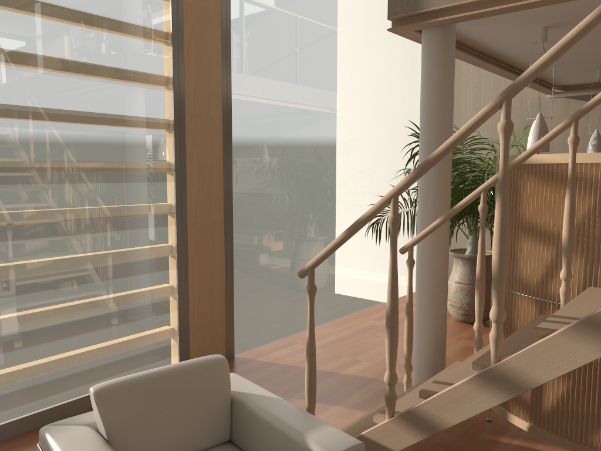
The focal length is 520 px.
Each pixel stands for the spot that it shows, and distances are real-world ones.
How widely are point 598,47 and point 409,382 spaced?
2889 mm

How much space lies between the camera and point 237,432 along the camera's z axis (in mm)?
2203

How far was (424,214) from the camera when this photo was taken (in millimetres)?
3239

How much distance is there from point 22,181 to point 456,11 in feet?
8.71

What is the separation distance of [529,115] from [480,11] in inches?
141

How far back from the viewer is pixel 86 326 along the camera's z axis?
3.34 meters

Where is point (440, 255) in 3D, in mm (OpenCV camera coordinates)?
(870, 184, 3234)

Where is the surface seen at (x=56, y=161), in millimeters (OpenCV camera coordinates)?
(-1464, -382, 3124)

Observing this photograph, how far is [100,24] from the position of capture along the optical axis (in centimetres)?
328

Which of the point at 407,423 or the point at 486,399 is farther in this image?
the point at 407,423

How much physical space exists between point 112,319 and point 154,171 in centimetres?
104

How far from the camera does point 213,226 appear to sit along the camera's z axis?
409 cm

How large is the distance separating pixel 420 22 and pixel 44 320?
112 inches

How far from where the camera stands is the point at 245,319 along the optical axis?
4.45 m

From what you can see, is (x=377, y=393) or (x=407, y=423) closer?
(x=407, y=423)

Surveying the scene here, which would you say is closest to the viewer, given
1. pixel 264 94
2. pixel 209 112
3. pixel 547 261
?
pixel 547 261

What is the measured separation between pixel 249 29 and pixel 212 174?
1.25 metres

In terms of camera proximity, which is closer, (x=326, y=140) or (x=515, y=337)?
(x=515, y=337)

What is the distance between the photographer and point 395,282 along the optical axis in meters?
2.06

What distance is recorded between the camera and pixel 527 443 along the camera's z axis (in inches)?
117

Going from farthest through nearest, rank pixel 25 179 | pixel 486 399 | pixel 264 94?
pixel 264 94, pixel 25 179, pixel 486 399

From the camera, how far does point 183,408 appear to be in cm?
211

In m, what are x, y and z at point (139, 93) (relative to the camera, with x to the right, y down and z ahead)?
(-1.09, -0.89, 3.52)
